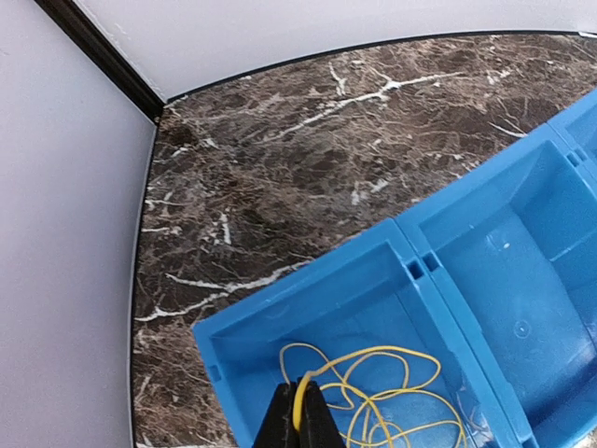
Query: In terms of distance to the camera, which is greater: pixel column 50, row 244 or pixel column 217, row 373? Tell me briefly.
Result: Looks like pixel column 50, row 244.
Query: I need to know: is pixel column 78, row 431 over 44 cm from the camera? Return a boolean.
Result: False
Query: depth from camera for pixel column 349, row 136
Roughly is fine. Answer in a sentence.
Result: It's 36 cm away.
